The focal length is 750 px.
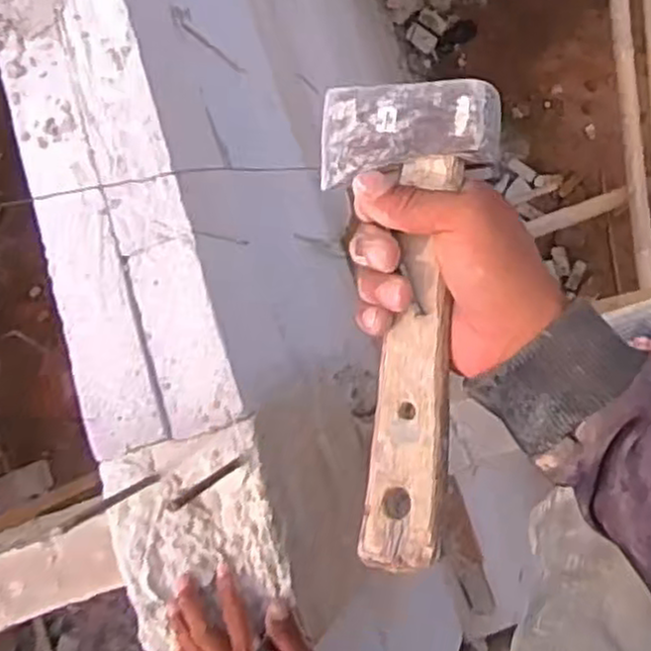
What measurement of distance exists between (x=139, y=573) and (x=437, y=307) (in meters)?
0.496

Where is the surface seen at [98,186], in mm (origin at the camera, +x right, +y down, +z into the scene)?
(-221, -141, 776)

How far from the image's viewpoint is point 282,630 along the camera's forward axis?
68.6cm

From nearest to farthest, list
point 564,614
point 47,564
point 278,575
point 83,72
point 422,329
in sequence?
point 422,329 → point 564,614 → point 278,575 → point 83,72 → point 47,564

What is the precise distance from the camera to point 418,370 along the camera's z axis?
0.354 metres

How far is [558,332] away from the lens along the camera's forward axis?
31.8 cm

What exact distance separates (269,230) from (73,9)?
0.300 m

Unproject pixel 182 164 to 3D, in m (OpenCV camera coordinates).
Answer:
(-0.140, -0.163, 0.768)

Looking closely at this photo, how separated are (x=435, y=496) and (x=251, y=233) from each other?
0.541m

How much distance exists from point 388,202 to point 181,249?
1.405ft

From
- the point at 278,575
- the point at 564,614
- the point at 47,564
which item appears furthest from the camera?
the point at 47,564

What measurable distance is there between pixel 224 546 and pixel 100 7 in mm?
540

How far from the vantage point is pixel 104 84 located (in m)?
0.770

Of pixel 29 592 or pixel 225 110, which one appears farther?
pixel 29 592

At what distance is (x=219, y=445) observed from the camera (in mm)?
725

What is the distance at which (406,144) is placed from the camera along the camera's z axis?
365 millimetres

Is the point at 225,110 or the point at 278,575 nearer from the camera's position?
the point at 278,575

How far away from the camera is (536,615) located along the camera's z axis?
0.497m

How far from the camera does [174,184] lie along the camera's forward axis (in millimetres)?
747

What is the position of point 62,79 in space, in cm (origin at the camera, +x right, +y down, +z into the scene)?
(-26.3, -25.2, 78.9)

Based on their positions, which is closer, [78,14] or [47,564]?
[78,14]

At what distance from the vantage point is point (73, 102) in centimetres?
78.5

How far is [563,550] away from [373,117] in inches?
12.43
